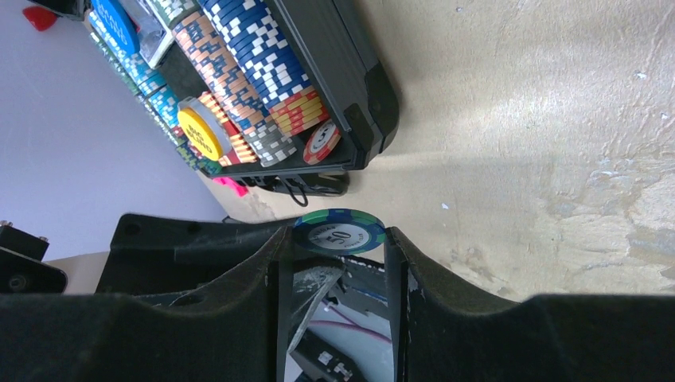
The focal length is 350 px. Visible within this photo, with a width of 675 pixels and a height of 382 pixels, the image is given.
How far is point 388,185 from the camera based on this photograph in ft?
0.96

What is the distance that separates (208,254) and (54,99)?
0.63 meters

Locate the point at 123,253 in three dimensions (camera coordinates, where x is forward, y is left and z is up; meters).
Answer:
(0.177, 0.114, -0.029)

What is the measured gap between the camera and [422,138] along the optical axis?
23.2 cm

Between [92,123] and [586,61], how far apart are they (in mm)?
743

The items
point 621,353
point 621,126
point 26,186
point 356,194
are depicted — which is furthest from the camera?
point 26,186

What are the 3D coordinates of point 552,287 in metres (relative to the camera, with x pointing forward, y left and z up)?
(0.240, -0.146, -0.064)

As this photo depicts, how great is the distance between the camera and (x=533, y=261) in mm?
237

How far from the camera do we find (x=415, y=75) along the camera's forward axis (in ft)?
0.66

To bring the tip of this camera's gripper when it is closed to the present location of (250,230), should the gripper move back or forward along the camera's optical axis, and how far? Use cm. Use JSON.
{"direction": "forward", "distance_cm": 2.3}

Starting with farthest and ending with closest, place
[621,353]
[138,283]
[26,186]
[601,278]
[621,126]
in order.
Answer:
[26,186] > [601,278] > [138,283] > [621,126] > [621,353]

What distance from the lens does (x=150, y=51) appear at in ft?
0.94

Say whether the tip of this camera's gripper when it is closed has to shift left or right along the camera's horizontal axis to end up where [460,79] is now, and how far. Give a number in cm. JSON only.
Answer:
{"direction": "right", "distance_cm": 6.4}

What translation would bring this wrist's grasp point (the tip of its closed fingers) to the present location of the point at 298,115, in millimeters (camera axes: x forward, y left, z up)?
(45, 24, 61)

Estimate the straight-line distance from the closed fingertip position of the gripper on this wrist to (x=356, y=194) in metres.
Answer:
0.19

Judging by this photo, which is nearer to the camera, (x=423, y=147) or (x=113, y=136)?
(x=423, y=147)

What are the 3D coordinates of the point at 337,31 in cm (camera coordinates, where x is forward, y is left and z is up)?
(18.2, 0.4, 8.8)

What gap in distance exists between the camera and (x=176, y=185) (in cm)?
71.6

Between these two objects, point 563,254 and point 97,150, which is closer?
point 563,254

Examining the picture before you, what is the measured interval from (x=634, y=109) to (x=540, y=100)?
0.04 metres

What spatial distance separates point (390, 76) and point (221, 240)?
14.0cm

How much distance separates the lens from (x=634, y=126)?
14.6 cm

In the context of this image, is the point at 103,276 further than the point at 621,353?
Yes

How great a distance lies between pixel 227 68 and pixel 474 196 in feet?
0.60

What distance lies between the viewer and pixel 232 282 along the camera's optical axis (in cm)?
8.5

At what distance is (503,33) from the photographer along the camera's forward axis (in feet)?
0.51

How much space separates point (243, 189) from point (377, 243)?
1.404 ft
